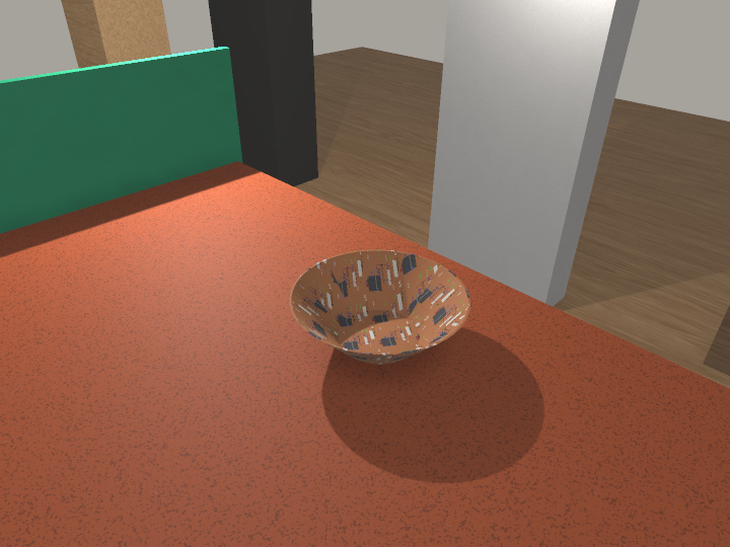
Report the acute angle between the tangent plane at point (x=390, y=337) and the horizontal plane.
approx. 0°
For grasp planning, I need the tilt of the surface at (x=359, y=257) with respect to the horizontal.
approx. 48°
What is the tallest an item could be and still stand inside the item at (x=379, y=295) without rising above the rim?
approx. 6.6 centimetres
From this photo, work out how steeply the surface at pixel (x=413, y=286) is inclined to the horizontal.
approx. 49°
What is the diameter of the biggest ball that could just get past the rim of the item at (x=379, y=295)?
approx. 22.7 centimetres
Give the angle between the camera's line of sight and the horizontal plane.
approx. 33°
